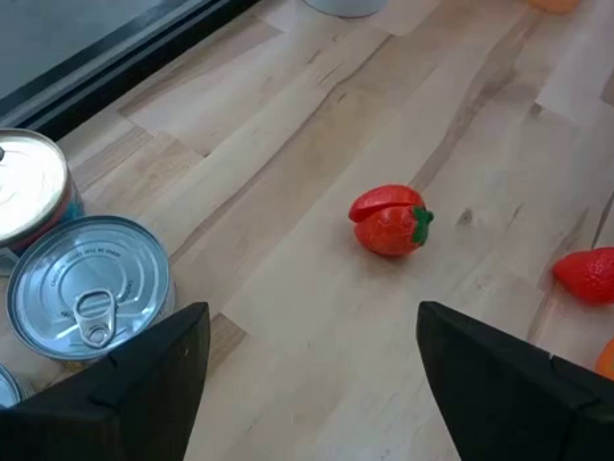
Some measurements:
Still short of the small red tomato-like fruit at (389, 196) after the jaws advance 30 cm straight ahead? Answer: No.
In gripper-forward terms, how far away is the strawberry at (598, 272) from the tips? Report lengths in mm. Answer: Roughly 141 mm.
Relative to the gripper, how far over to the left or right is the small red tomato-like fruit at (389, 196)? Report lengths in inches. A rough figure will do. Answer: Right: 2 in.
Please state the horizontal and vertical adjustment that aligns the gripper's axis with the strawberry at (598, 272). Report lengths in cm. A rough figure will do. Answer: Right: 18 cm, then down: 5 cm.
